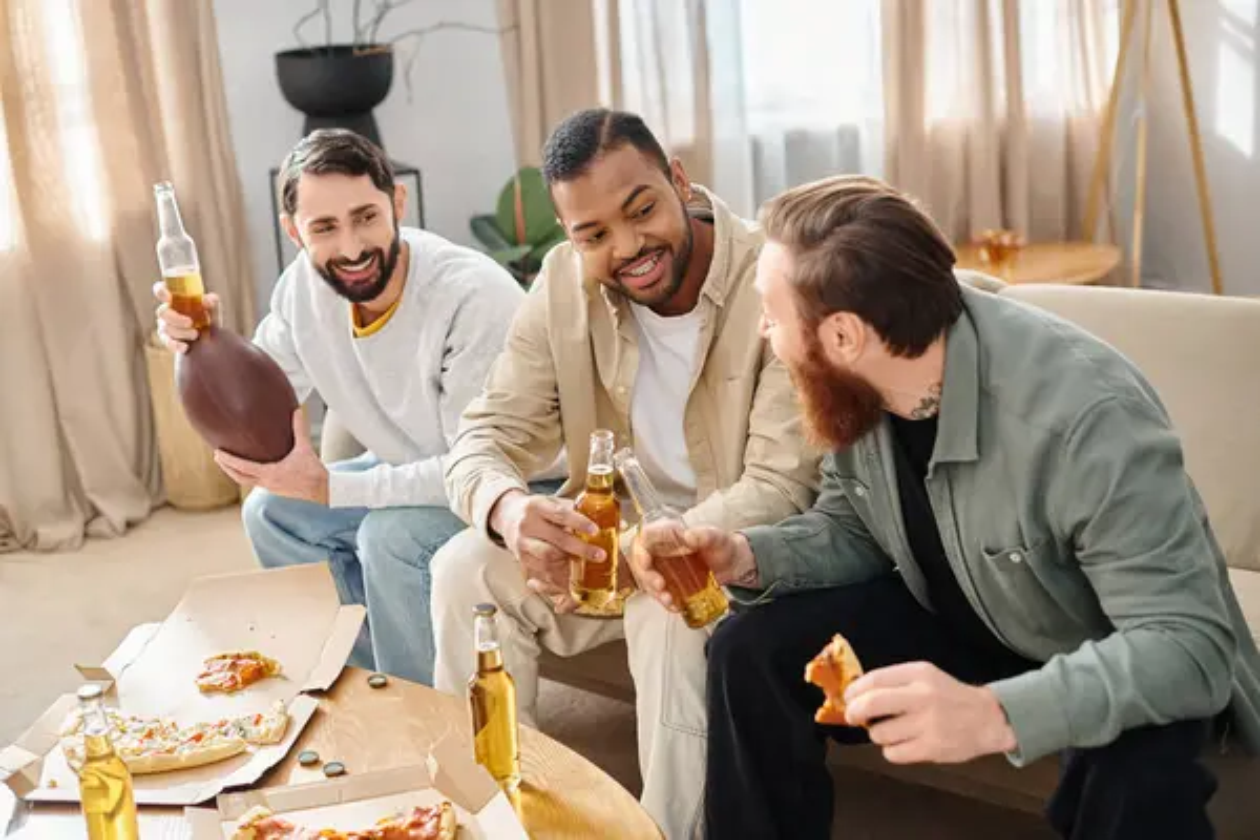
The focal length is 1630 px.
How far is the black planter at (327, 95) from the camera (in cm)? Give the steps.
Opposite edges: (276, 76), (393, 76)
Real span ≈ 27.6 cm
Span in pixels = 393 − 276 = 117 px
Distance from the camera = focal length × real span / span in pixels = 1630 × 27.6 / 117 = 384.5 cm
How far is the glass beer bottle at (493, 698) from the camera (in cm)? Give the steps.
Opposite edges: (488, 603), (505, 790)
Real span ≈ 21.0 cm
Span in pixels = √((505 − 488)² + (790 − 603)²) = 188 px
Distance from the camera = focal length × real span / span in pixels = 1630 × 21.0 / 188 = 182.1 cm
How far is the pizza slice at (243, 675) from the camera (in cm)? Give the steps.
Opposite edges: (197, 687), (277, 661)
Real span ≈ 10.8 cm
Span in pixels = √((277 − 197)² + (687 − 661)²) = 84 px
Distance from the camera = focal length × real span / span in pixels = 1630 × 10.8 / 84 = 209.6 cm
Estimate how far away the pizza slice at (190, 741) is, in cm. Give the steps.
Opposite edges: (60, 741), (288, 730)
Real span ≈ 26.7 cm
Span in pixels = √((288 − 60)² + (741 − 730)²) = 228 px
Distance from the camera = focal length × real span / span in pixels = 1630 × 26.7 / 228 = 190.9 cm
